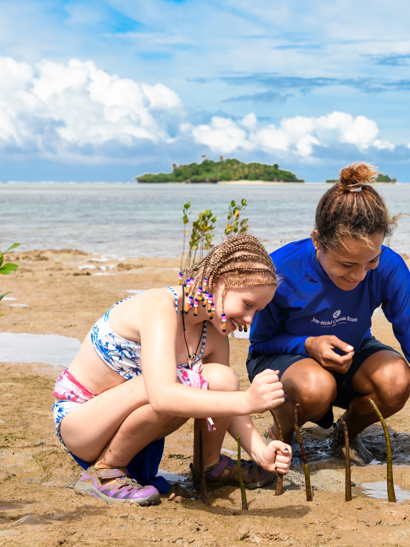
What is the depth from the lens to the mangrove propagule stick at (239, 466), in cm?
264.5
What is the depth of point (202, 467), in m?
2.803
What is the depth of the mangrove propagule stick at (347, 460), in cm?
273.6
